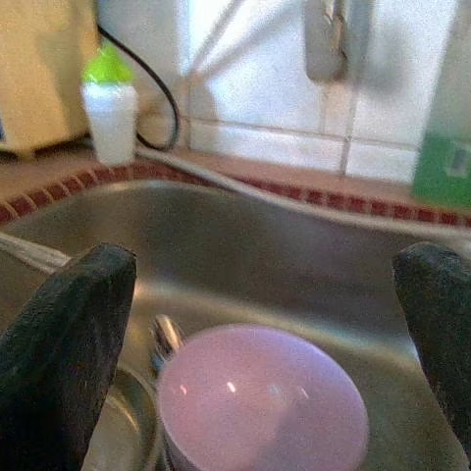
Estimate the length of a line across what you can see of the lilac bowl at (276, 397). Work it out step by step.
True size ≈ 14.1 cm
Opposite edges: (158, 397), (361, 397)
Apparent size = 361 - 158 = 203 px
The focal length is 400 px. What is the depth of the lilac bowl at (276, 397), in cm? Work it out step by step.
Distance from the camera = focal length × true size / apparent size = 400 × 14.1 / 203 = 27.8 cm
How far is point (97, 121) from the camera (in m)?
0.39
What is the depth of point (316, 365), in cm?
31.2
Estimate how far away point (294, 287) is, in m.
0.39
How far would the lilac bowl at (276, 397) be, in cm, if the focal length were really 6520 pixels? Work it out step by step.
Distance from the camera = focal length × true size / apparent size = 6520 × 14.1 / 203 = 452.9 cm
